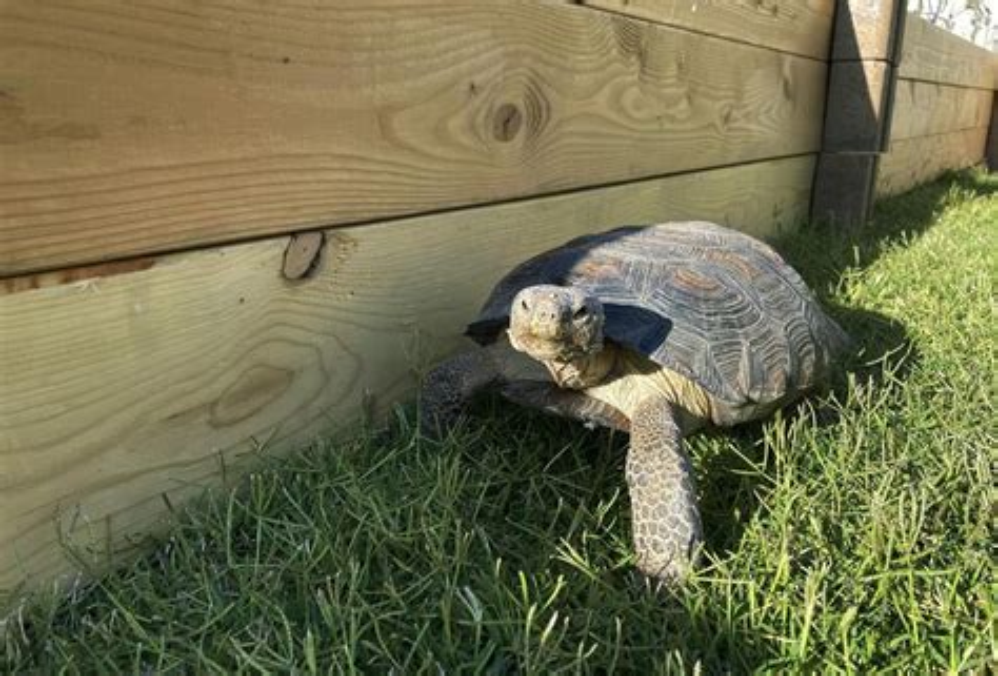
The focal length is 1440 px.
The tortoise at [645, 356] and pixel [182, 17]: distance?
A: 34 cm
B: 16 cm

A

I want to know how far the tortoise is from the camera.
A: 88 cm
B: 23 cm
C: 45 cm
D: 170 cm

A

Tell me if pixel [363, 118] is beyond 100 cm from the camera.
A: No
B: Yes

A

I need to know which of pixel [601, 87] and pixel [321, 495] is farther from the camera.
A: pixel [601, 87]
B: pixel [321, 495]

A

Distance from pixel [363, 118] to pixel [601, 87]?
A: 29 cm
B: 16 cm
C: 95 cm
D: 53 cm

A

